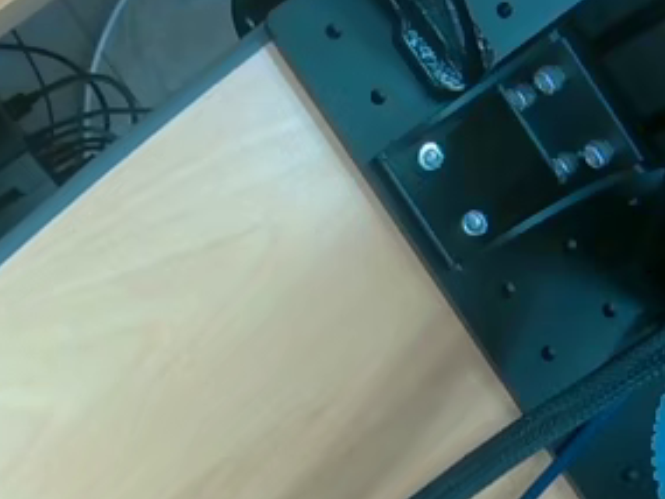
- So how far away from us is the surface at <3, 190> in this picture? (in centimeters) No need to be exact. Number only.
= 56
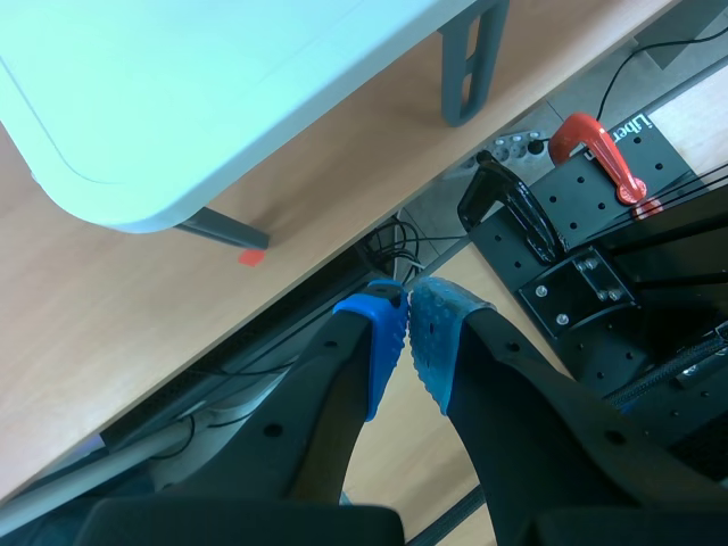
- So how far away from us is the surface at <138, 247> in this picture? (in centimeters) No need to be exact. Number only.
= 47
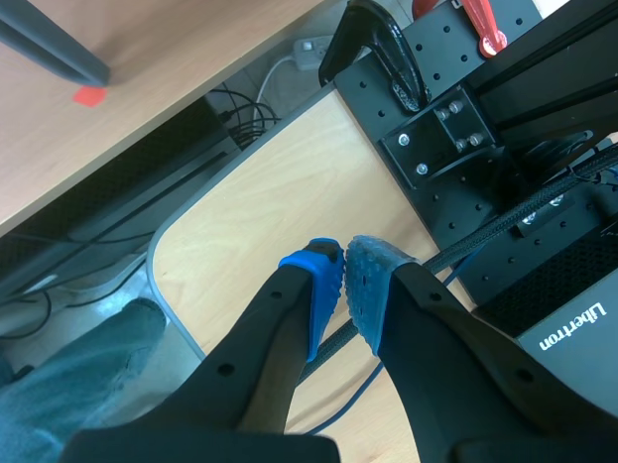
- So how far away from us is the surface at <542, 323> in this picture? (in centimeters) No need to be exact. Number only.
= 30
